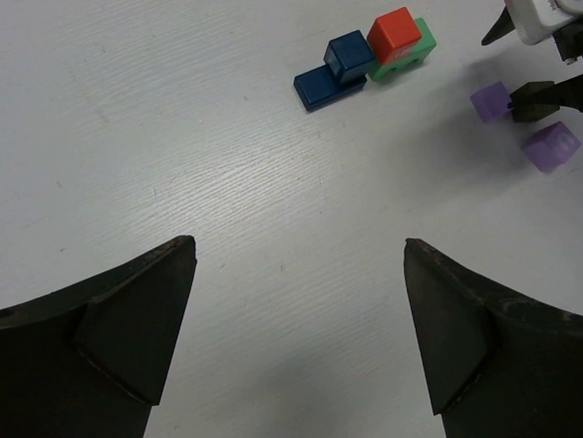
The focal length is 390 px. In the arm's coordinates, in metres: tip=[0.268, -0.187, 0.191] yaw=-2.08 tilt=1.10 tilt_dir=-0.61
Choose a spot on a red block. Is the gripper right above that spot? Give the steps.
Red block: pixel (393, 36)
Where the gripper would land: (264, 266)
Error right in the image ~ 0.092 m
Error up in the image ~ 0.178 m
Image right, in the arm's axes = (cos(yaw), sin(yaw)) = (cos(-2.08), sin(-2.08)) = (-0.487, -0.873)
Image up, in the arm's axes = (-sin(yaw), cos(yaw)) = (0.873, -0.487)
Move = error right * image right + error up * image up = 0.092 * (-0.487, -0.873) + 0.178 * (0.873, -0.487) = (0.111, -0.167) m
New position = tip + move = (0.268, -0.187) + (0.111, -0.167) = (0.379, -0.354) m
Length of the move = sqrt(0.111**2 + (-0.167)**2) = 0.201 m
Lined up (within 0.02 m)? 0.201 >= 0.02, so no
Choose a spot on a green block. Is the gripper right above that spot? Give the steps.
Green block: pixel (426, 44)
Where the gripper would land: (264, 266)
Error right in the image ~ 0.135 m
Error up in the image ~ 0.195 m
Image right, in the arm's axes = (cos(yaw), sin(yaw)) = (cos(-2.08), sin(-2.08)) = (-0.487, -0.873)
Image up, in the arm's axes = (-sin(yaw), cos(yaw)) = (0.873, -0.487)
Move = error right * image right + error up * image up = 0.135 * (-0.487, -0.873) + 0.195 * (0.873, -0.487) = (0.104, -0.213) m
New position = tip + move = (0.268, -0.187) + (0.104, -0.213) = (0.372, -0.400) m
Length of the move = sqrt(0.104**2 + (-0.213)**2) = 0.237 m
Lined up (within 0.02 m)? 0.237 >= 0.02, so no
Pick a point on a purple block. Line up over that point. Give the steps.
Purple block: pixel (552, 146)
Where the gripper would land: (264, 266)
Error right in the image ~ 0.252 m
Error up in the image ~ 0.107 m
Image right, in the arm's axes = (cos(yaw), sin(yaw)) = (cos(-2.08), sin(-2.08)) = (-0.487, -0.873)
Image up, in the arm's axes = (-sin(yaw), cos(yaw)) = (0.873, -0.487)
Move = error right * image right + error up * image up = 0.252 * (-0.487, -0.873) + 0.107 * (0.873, -0.487) = (-0.029, -0.272) m
New position = tip + move = (0.268, -0.187) + (-0.029, -0.272) = (0.239, -0.459) m
Length of the move = sqrt((-0.029)**2 + (-0.272)**2) = 0.274 m
Lined up to begin with (within 0.02 m)? 0.274 >= 0.02, so no
